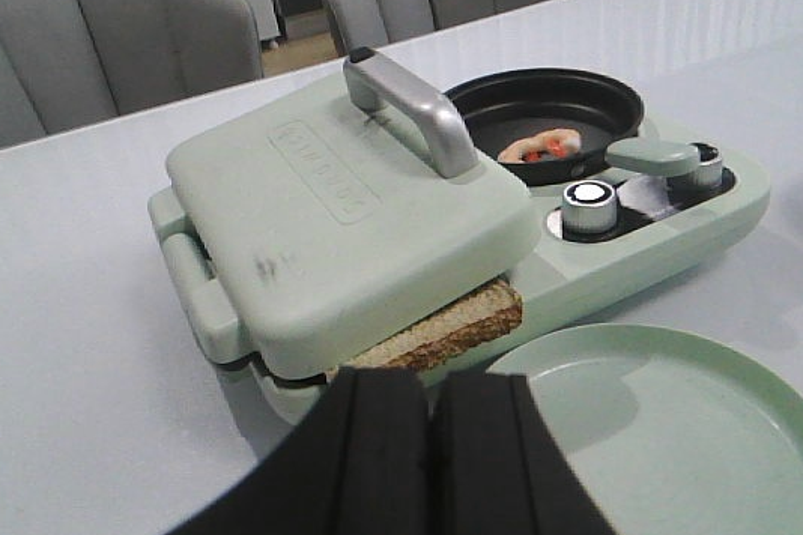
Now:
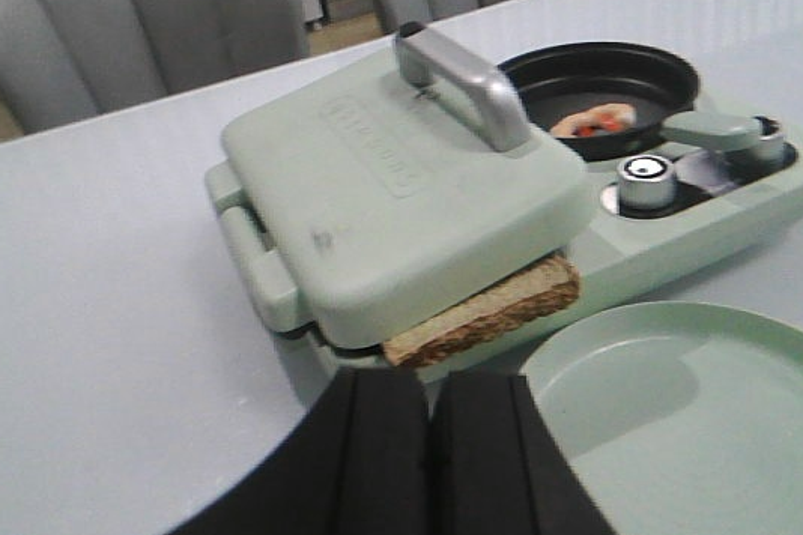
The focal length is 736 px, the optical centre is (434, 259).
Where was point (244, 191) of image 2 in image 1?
[188, 218]
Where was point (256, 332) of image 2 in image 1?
[198, 364]
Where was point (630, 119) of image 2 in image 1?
[576, 144]
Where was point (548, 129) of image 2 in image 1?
[495, 155]
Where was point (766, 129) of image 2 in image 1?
[704, 155]
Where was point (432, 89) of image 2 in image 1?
[381, 114]
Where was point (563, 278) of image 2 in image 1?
[506, 303]
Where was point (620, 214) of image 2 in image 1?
[563, 238]
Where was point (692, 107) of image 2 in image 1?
[636, 133]
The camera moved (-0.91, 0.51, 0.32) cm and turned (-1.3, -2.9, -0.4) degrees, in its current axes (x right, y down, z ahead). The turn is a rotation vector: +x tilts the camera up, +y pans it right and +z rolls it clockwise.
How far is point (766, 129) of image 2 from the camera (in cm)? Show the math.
Same point in image 1: (704, 155)
Lens distortion: small
Without the rotation = (704, 155) rotated by (1.3, 2.9, 0.4) degrees = (749, 138)
Parallax in x = 749 - 766 = -17 px
Pixels from centre = 749 - 434 = 315 px
Depth = (focal length · move right - pixels from centre · move ahead) / parallax = (736 · (-0.91) - 315 · 0.32) / (-17) = (-669.76 - 100.8) / (-17) = -770.56 / (-17) = 45.3 cm
